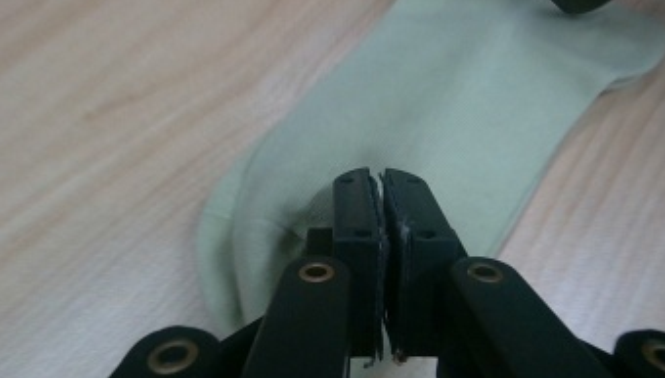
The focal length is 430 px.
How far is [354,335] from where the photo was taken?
7.8 centimetres

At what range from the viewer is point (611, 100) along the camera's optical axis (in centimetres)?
15.6

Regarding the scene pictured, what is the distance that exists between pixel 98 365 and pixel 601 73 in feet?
0.622

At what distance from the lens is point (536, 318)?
61 mm

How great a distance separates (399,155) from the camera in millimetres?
129

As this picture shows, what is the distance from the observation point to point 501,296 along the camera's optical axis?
0.066 meters

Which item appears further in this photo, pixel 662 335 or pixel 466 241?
pixel 466 241

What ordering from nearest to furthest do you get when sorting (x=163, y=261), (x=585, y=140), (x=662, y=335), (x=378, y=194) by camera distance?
(x=662, y=335) → (x=378, y=194) → (x=163, y=261) → (x=585, y=140)

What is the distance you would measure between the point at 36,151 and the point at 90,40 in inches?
1.92

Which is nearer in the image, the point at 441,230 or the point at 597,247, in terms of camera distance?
the point at 441,230

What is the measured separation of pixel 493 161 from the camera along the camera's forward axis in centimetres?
13.6

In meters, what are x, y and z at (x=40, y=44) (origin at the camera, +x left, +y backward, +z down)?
(0.109, -0.158, -0.054)

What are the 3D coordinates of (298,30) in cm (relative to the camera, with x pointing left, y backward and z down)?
(1.3, -16.5, -6.2)

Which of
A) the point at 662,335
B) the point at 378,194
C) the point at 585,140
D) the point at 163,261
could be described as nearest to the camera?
the point at 662,335

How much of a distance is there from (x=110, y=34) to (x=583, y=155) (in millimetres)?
178

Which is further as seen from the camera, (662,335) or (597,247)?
(597,247)

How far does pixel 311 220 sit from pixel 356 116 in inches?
1.62

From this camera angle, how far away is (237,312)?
0.331 ft

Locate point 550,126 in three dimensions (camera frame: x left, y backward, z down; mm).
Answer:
(-77, -148, -22)

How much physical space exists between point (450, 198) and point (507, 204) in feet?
0.082

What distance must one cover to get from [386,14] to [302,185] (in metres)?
0.088

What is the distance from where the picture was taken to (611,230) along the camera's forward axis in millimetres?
135

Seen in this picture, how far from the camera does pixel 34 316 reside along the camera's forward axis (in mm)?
118
